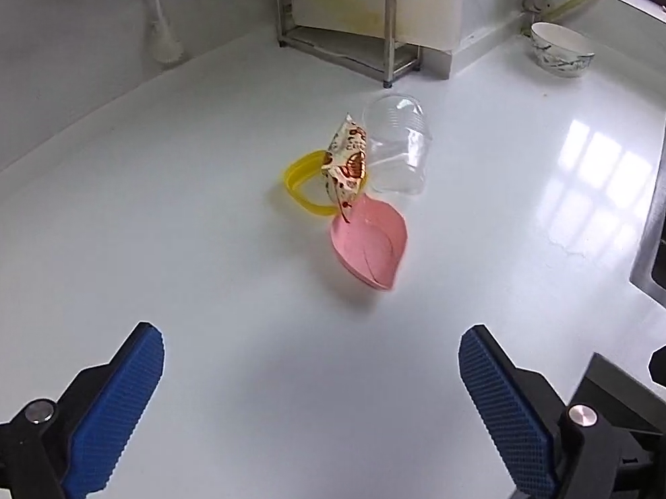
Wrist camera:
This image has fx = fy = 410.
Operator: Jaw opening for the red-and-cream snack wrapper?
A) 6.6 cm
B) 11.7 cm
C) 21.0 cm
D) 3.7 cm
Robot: D)
